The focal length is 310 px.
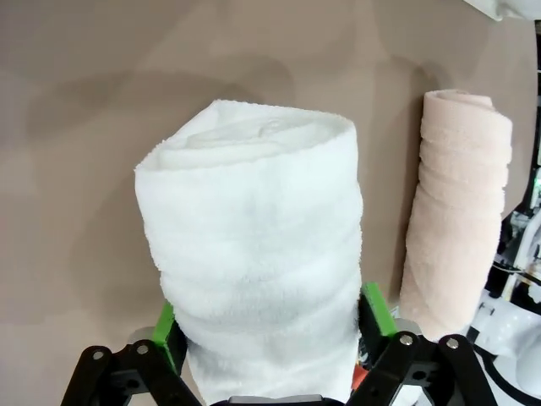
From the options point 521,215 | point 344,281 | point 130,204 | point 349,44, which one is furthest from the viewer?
point 521,215

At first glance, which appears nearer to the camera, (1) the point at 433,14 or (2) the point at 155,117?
(2) the point at 155,117

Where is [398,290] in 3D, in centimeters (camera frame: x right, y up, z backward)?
(13.2, -8.5, -28.9)

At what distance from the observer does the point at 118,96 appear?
11.5 cm

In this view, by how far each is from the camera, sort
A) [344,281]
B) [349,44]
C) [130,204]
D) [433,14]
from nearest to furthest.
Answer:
[344,281], [130,204], [349,44], [433,14]

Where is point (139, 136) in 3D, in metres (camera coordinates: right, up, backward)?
(-0.058, 0.032, -0.126)

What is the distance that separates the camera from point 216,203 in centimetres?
8.6

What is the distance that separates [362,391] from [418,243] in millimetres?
189

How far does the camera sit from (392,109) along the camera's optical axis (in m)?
0.203

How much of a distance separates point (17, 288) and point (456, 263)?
11.29 inches

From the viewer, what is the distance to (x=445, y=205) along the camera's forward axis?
0.200 metres

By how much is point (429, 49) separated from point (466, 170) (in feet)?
0.356

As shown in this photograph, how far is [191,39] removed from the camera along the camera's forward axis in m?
0.123

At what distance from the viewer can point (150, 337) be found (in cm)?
9.9

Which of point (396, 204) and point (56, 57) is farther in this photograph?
point (396, 204)

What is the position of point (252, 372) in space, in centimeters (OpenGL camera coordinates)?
(-0.7, -6.4, -10.7)

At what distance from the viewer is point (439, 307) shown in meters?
0.223

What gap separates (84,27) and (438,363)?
18.7cm

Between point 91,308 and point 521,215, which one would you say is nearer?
point 91,308

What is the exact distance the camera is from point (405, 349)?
8.6cm

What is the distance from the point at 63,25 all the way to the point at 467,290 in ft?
1.026

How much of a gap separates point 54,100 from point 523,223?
72.67 inches

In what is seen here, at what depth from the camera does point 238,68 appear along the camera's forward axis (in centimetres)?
13.9
